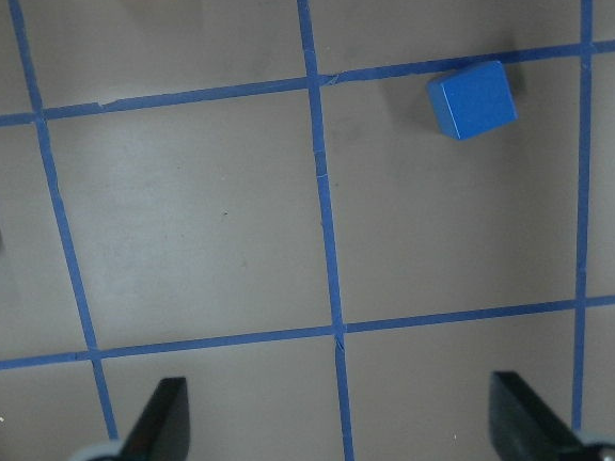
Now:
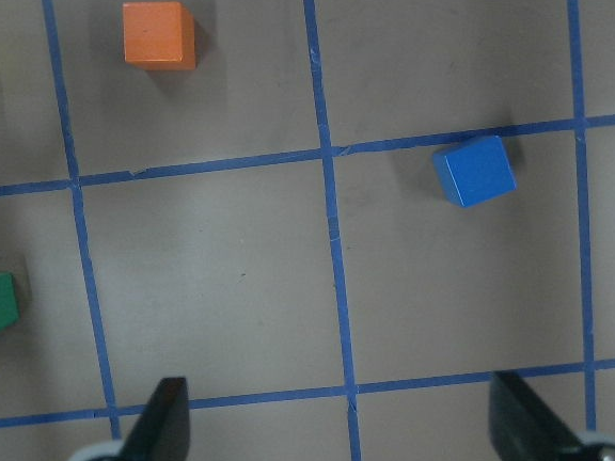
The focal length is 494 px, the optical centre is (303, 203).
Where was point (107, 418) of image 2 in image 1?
[89, 361]
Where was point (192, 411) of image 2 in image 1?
[176, 354]
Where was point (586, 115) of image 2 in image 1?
[594, 40]
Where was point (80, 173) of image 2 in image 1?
[44, 105]
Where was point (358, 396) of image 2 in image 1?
[346, 335]
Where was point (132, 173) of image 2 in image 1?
[101, 105]
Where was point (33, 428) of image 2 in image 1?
[13, 372]
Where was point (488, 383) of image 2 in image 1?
[478, 321]
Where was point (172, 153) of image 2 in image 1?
[144, 82]
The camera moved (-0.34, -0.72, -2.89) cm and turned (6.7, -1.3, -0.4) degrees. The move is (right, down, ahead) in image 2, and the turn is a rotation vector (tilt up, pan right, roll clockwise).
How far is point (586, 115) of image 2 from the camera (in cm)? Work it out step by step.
In image 1: (594, 40)
Lens distortion: small
With the camera's turn undone = (594, 40) rotated by (-6.7, 1.3, 0.4) degrees = (601, 102)
Disparity in x = 601 - 586 = 15 px
Pixels from centre = 601 - 303 = 298 px
Depth = (focal length * move right - pixels from centre * move ahead) / disparity = (494 * (-0.34) - 298 * (-2.89)) / 15 = (-167.96 - (-861.22)) / 15 = 693.26 / 15 = 46.2 cm
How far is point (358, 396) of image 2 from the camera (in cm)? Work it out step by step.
In image 1: (346, 335)
Lens distortion: small
With the camera's turn undone = (346, 335) rotated by (-6.7, 1.3, 0.4) degrees = (358, 400)
Disparity in y = 400 - 396 = 4 px, too small to triangulate
Depth ~ 50.3 cm
